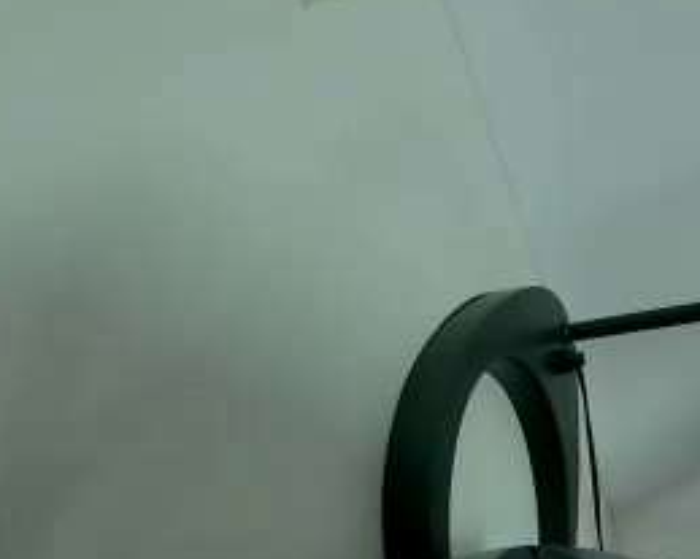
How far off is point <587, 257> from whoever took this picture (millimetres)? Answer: 242 millimetres
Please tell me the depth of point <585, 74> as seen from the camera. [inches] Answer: 8.1 inches
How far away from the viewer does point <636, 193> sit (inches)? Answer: 8.3 inches
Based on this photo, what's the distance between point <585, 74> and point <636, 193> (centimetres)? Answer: 8.0 centimetres
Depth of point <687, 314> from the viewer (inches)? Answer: 5.9 inches
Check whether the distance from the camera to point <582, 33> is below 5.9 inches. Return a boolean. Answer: false
